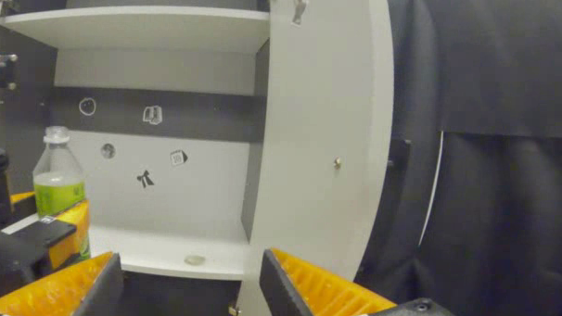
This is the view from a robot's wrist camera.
camera distance the surface at (409, 134) minus the surface at (110, 0) (inches)	20
distance camera to the surface at (204, 94) (inches)	26
the surface at (348, 44) camera range (inches)	8
est. distance the surface at (146, 196) to the surface at (204, 94) (inches)	12
measured depth of the surface at (398, 231) (inches)	43
